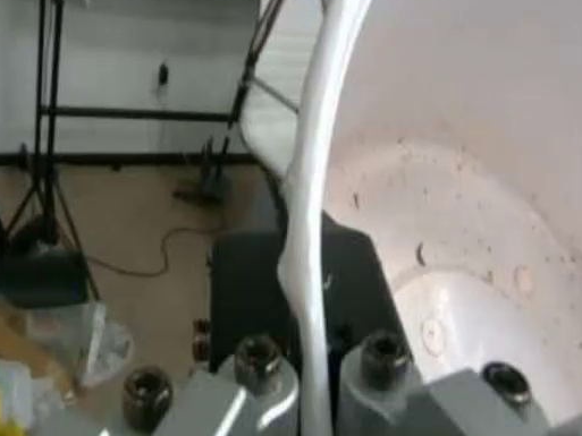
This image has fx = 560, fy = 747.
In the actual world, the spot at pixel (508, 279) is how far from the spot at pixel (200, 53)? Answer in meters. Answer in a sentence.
I'd say 3.00 m.
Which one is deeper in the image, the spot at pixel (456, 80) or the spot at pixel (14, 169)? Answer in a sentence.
The spot at pixel (14, 169) sits farther back.
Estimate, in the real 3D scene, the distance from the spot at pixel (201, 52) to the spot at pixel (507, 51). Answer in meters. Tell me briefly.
roughly 2.98 m
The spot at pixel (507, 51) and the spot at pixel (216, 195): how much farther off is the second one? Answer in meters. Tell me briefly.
2.97 m, approximately.
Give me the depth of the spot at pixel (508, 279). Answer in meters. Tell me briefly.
Estimated at 0.23 m.
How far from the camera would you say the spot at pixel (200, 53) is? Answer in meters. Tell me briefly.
3.08 m.
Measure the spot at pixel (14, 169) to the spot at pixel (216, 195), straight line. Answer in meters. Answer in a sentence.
I'd say 1.10 m.
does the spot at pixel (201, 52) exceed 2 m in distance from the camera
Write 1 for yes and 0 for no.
1
